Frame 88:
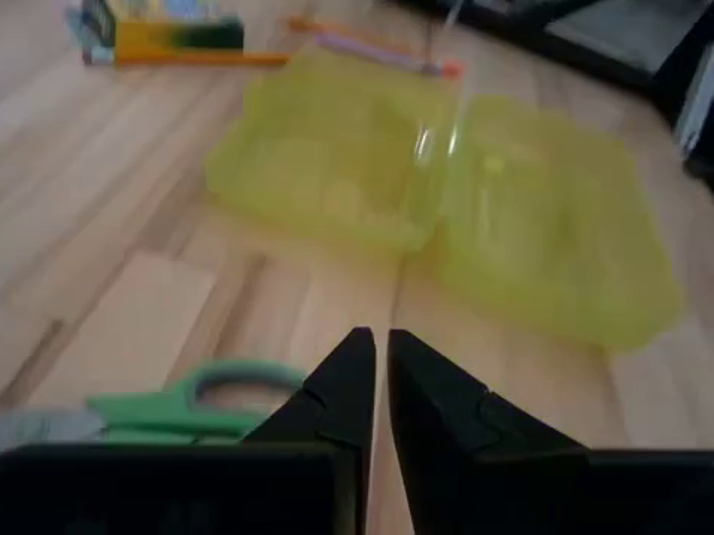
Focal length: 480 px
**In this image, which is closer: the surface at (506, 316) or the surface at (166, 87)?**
surface at (506, 316)

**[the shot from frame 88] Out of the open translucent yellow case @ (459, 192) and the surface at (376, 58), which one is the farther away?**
surface at (376, 58)

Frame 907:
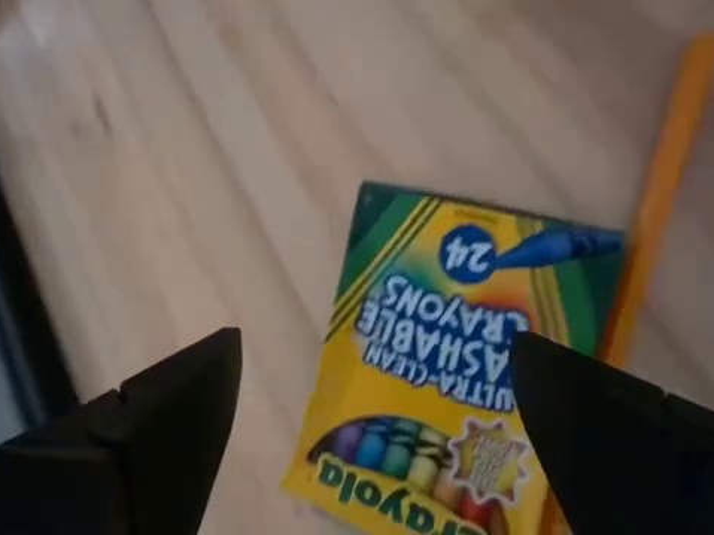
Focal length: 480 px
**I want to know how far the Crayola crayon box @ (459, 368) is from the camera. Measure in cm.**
11.8

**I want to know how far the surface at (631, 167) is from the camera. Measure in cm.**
13.2

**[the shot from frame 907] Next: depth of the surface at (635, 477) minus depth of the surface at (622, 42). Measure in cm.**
-6.5

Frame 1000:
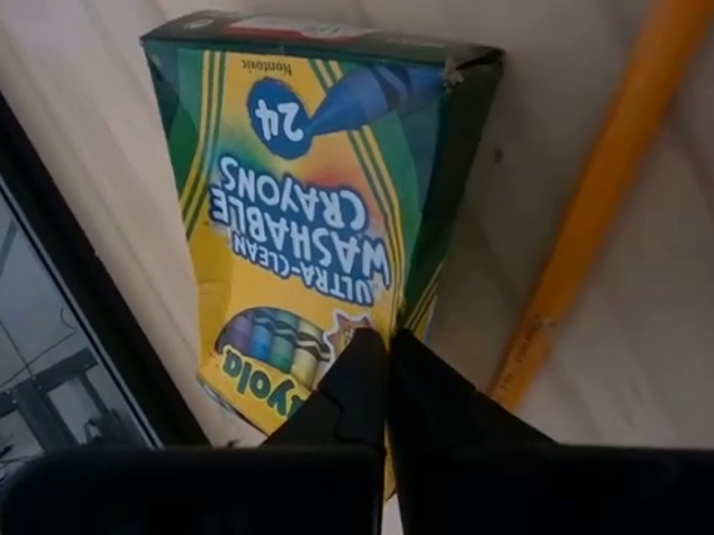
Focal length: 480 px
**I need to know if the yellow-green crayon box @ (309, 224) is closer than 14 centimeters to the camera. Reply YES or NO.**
YES

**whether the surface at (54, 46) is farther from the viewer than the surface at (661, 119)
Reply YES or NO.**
YES

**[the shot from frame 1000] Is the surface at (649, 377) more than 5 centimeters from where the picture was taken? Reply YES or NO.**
YES

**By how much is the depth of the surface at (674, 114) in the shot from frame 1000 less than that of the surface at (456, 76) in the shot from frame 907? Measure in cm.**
8.5

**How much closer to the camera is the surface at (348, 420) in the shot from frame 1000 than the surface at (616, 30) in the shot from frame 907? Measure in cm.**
7.0

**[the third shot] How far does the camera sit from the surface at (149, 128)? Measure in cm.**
15.6

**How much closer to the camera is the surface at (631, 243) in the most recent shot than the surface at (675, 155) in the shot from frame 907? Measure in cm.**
4.7

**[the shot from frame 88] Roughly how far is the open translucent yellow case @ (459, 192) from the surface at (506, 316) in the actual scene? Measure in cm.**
10.7

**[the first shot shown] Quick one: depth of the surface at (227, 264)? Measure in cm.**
25.1

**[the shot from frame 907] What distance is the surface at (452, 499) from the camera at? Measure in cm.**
11.7

